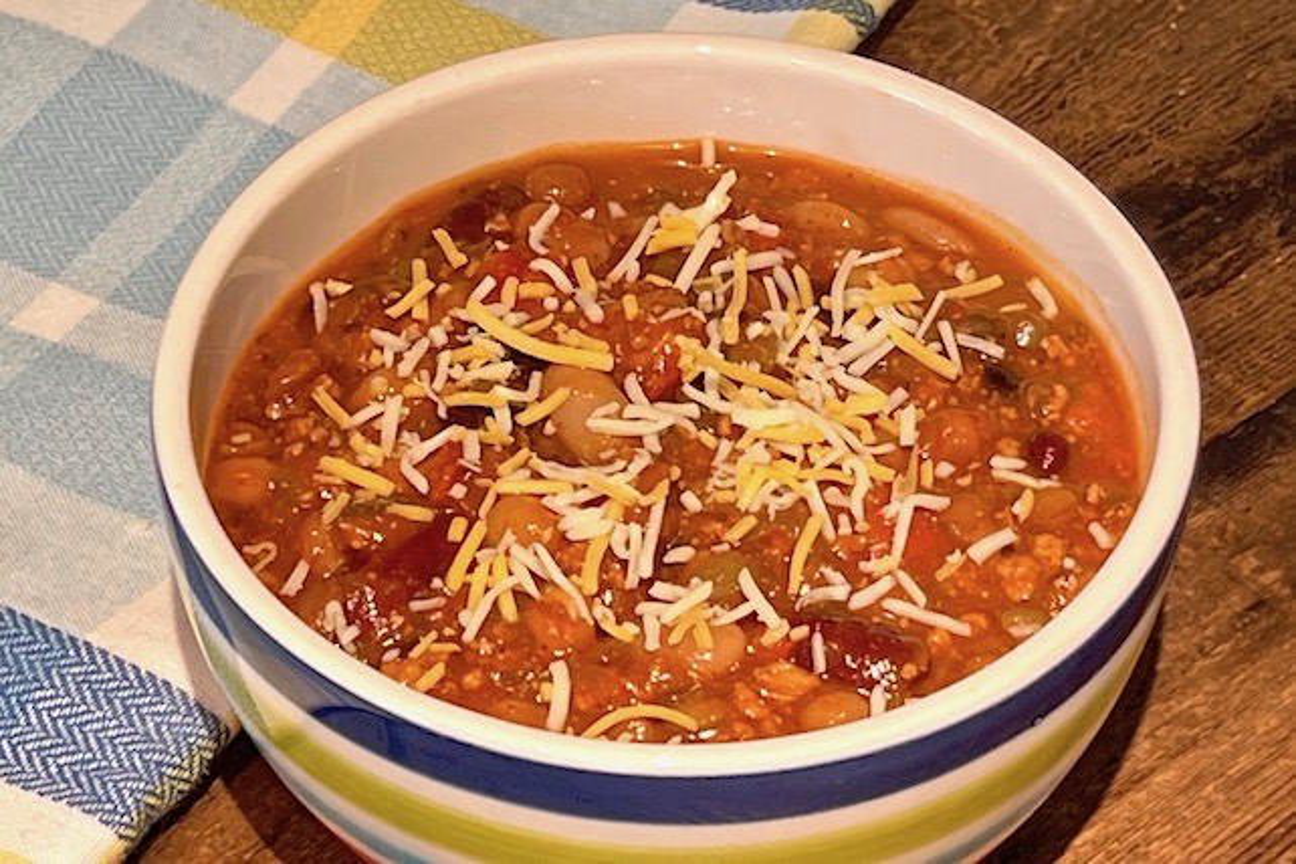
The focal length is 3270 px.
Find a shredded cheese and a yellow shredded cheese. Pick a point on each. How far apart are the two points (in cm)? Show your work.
Shredded cheese: at (640, 715), depth ≈ 45.3 cm
Yellow shredded cheese: at (535, 344), depth ≈ 49.8 cm
Gap in the image plane ≈ 5.5 cm
Depth gap = 49.8 − 45.3 = 4.5 cm
Distance = √(gap in the image plane² + depth gap²) = √(5.5² + 4.5²) = 7.1 cm
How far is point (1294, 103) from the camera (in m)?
0.635
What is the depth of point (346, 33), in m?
0.638
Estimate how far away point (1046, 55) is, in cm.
64.8
